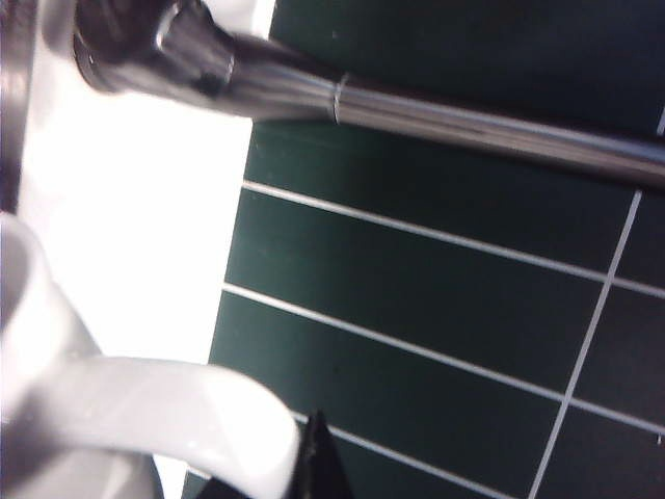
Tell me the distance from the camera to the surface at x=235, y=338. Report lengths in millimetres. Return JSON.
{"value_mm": 344}
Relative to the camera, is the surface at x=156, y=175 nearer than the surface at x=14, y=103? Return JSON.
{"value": false}
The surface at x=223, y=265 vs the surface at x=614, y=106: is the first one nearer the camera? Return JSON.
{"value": false}
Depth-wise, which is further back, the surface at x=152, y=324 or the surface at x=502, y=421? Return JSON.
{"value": "surface at x=152, y=324"}
